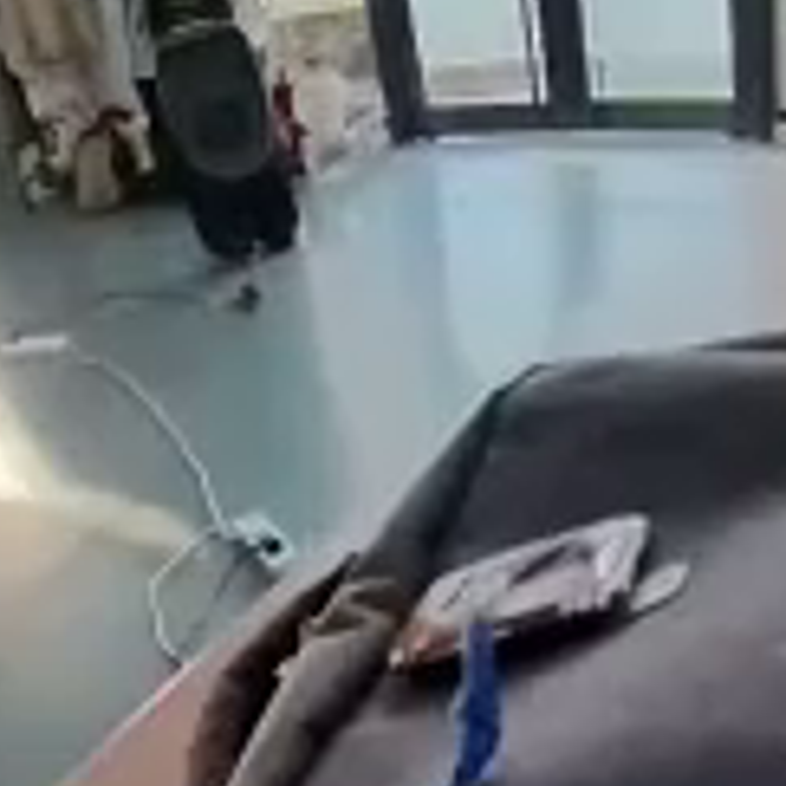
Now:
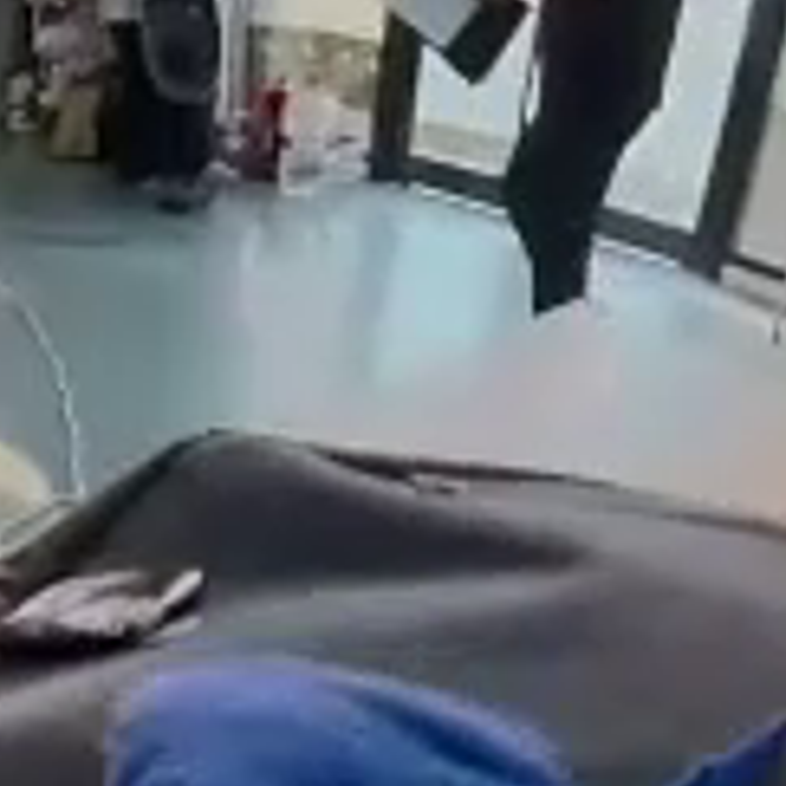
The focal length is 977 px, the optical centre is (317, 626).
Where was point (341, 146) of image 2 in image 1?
[358, 119]
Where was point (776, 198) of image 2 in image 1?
out of view
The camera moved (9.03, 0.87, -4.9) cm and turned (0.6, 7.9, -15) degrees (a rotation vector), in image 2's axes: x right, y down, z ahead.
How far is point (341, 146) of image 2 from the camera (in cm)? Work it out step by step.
In image 1: (358, 119)
Lens distortion: too large to triangulate
Depth ≈ 436.5 cm
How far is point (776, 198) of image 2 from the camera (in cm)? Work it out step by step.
In image 1: out of view, so can't triangulate
Depth ≈ 346.5 cm
